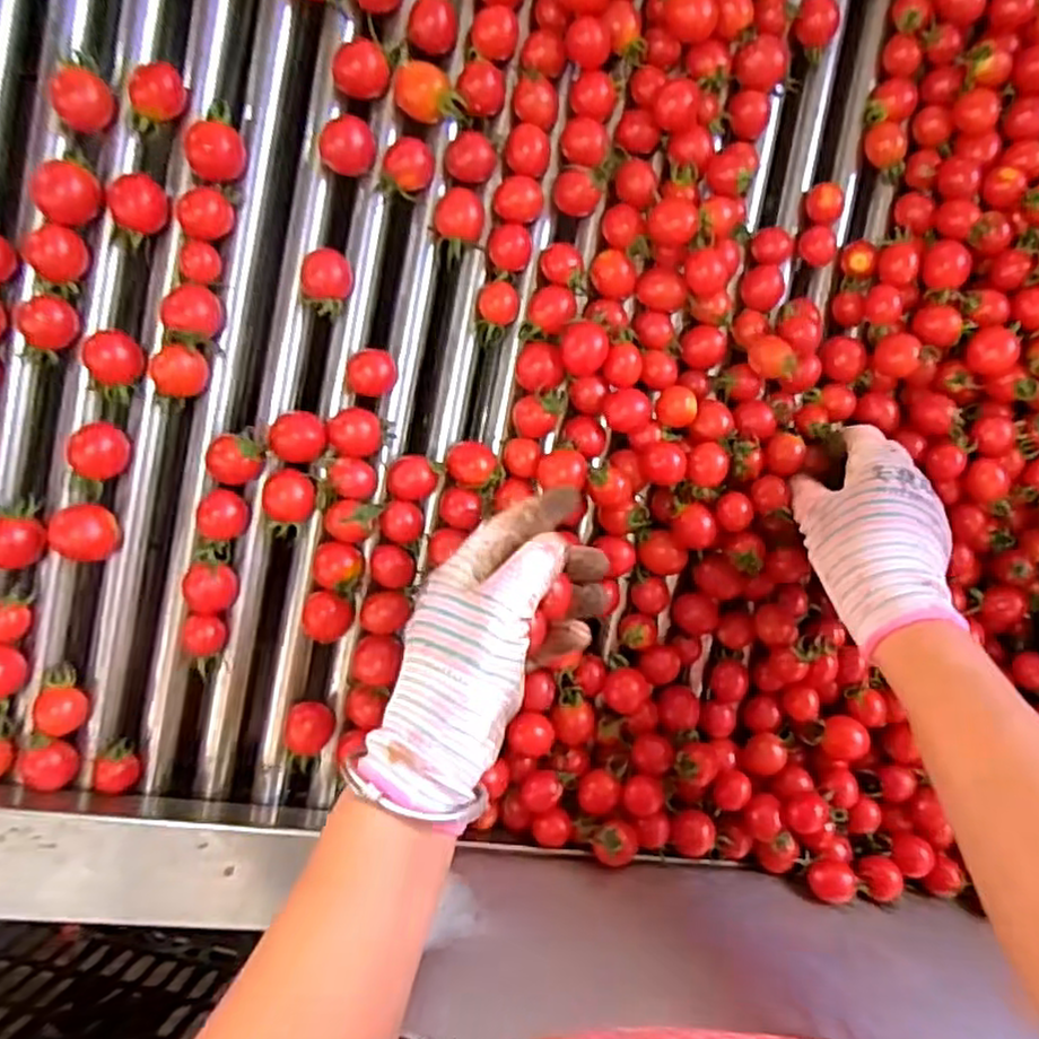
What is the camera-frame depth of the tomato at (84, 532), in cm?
42.2
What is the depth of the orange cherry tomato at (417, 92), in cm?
43.5
